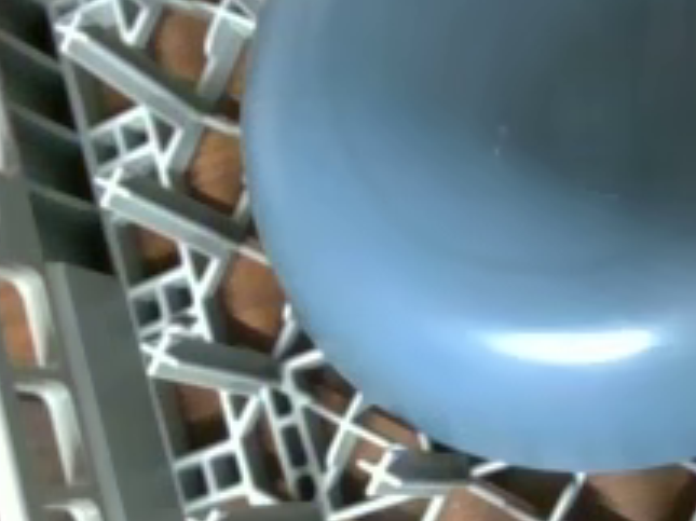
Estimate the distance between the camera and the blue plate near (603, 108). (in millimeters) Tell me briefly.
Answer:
249 mm or so.
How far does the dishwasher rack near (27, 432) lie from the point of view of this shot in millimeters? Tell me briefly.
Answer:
It's roughly 323 mm from the lens.
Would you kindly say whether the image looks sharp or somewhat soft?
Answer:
The image looks somewhat soft and blurry, with fine details lacking crispness.
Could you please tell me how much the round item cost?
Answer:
I'm sorry, but its price can't be determined from the photo.
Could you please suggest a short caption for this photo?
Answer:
Blue dish on a plastic rack
